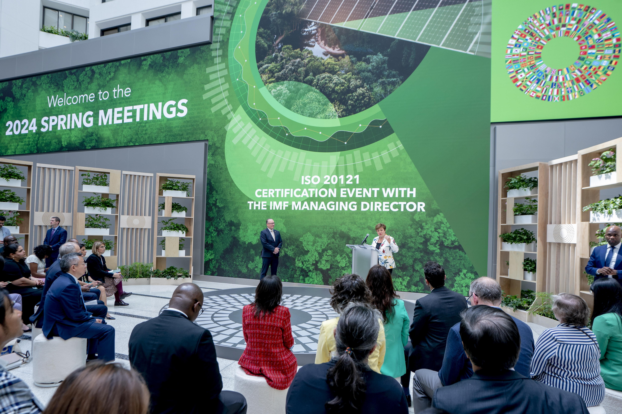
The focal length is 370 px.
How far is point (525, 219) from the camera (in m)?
5.859
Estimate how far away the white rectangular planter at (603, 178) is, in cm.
461.7
